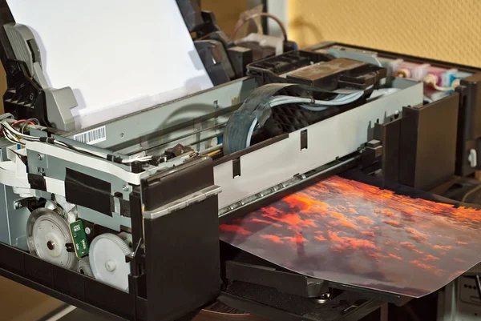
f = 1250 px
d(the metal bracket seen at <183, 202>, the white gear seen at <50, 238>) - 0.19 m
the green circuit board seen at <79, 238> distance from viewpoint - 1.24 m
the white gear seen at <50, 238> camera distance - 1.28 m
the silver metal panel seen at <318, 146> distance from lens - 1.38 m
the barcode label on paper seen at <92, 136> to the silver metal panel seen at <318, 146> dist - 0.25 m
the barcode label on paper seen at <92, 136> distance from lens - 1.32 m
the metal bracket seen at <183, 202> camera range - 1.16 m
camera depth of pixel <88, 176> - 1.21 m
